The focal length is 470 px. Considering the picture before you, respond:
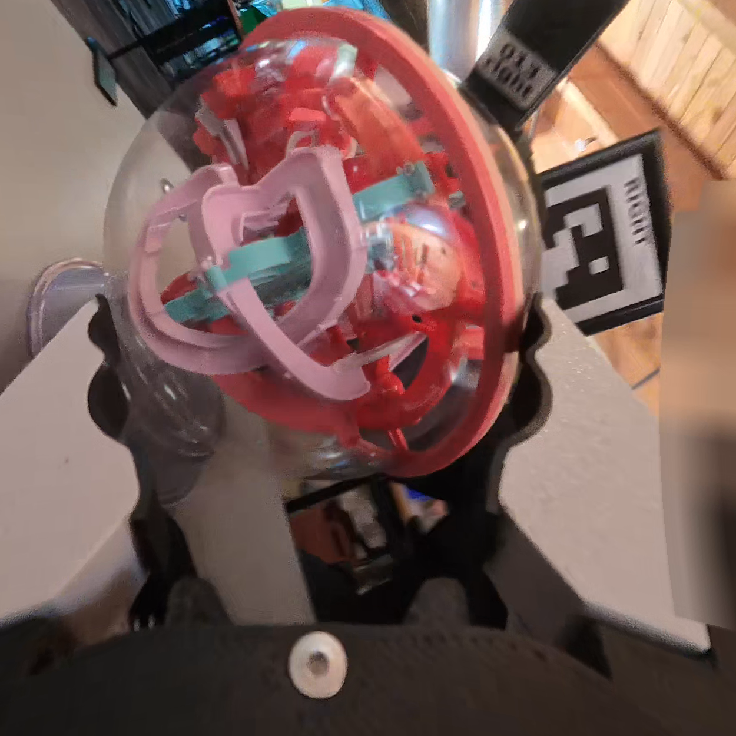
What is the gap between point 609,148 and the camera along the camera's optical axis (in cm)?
61.6

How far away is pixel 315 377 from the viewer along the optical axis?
0.408 feet

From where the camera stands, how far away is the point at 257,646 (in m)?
0.052

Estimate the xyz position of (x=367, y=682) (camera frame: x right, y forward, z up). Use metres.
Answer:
(0.000, 0.051, -0.031)

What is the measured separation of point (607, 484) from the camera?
0.079 meters

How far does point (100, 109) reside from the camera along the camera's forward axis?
10.74 inches

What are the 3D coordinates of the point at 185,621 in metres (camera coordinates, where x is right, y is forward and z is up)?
(-0.022, 0.056, -0.029)

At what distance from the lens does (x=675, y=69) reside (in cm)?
348.4

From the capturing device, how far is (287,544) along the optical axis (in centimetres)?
30.6

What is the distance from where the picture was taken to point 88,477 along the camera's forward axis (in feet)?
0.234

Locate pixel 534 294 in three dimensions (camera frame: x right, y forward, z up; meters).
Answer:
(0.044, 0.132, 0.020)

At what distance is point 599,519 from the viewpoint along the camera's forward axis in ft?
0.240
